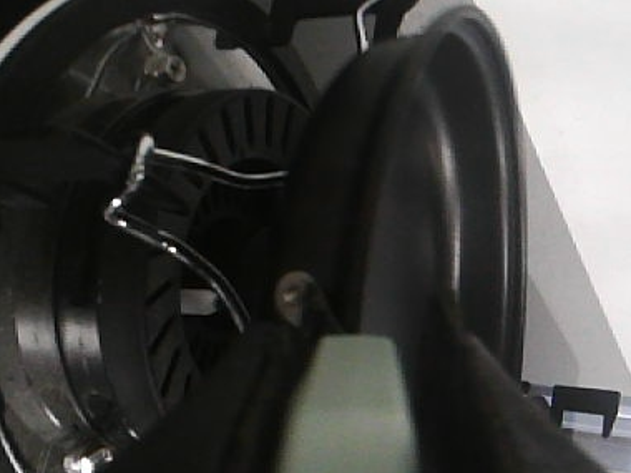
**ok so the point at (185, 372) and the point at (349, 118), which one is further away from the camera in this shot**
point at (185, 372)

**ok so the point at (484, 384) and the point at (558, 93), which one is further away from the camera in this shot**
point at (558, 93)

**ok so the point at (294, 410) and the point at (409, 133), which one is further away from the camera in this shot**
point at (409, 133)

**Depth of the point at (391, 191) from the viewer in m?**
0.208

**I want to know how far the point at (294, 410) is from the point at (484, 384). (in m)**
0.022

